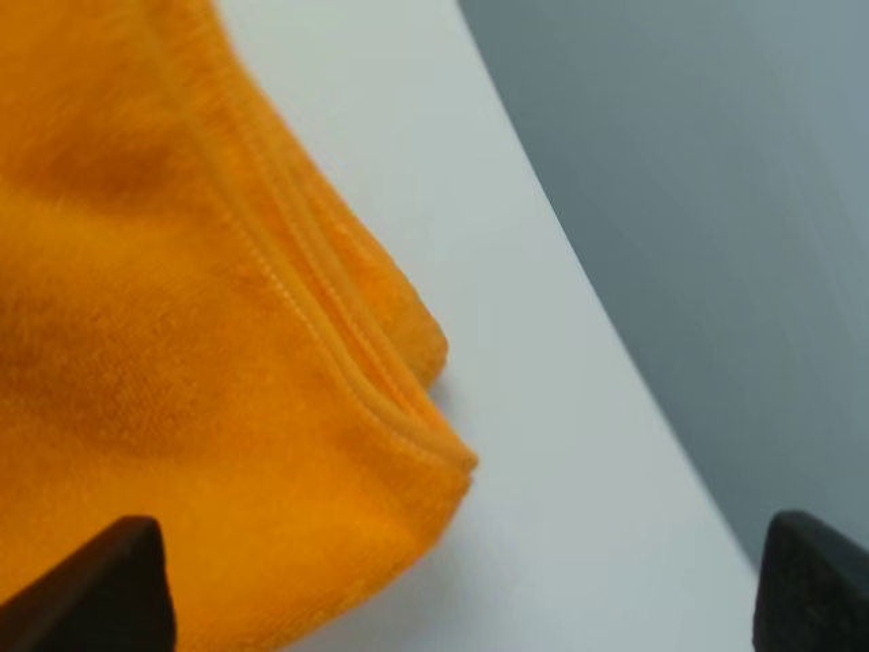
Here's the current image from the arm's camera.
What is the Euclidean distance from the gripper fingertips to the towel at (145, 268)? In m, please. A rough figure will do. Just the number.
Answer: 0.13
